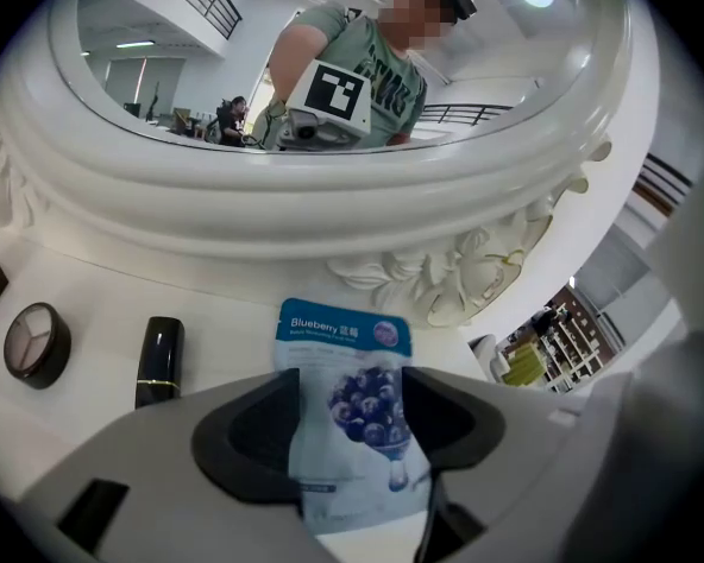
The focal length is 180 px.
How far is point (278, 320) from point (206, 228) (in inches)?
3.25

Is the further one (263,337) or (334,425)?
(263,337)

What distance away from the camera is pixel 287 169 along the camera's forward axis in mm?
68

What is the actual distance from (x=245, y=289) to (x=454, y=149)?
167 mm

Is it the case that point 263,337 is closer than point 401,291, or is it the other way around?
point 263,337

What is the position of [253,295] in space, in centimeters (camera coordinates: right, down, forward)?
(-7.2, 1.0, 12.3)

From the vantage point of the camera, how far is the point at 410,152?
0.089 m

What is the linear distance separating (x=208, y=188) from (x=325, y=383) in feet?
0.391

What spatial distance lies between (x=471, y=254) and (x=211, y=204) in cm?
17.9

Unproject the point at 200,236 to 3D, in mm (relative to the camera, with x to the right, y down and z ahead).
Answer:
(-73, -22, 69)

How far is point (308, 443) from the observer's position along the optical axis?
0.265 ft

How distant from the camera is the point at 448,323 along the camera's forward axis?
21.2 centimetres

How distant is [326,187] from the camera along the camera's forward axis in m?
0.074

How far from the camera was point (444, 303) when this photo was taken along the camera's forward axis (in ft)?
0.570

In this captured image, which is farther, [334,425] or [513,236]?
[513,236]

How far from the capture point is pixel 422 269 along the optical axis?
0.463 ft

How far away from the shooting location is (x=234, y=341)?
112 mm
